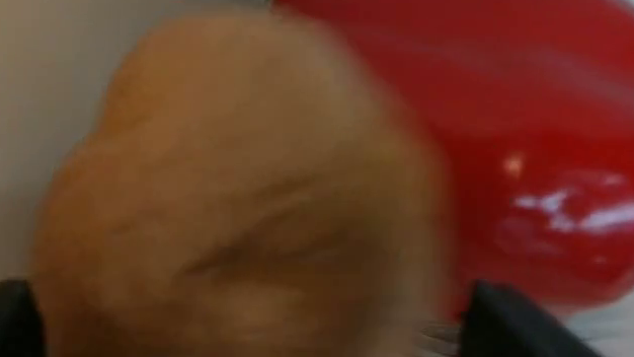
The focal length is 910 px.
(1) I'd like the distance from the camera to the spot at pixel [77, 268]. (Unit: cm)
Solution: approximately 11.7 cm
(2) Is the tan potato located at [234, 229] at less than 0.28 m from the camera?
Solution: yes
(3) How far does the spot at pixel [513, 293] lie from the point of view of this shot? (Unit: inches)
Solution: approximately 4.4 in
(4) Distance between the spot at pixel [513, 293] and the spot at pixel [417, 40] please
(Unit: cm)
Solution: approximately 8.6 cm
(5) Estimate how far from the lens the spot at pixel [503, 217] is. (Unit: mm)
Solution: approximately 180 mm
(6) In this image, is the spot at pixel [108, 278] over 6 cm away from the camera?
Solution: yes
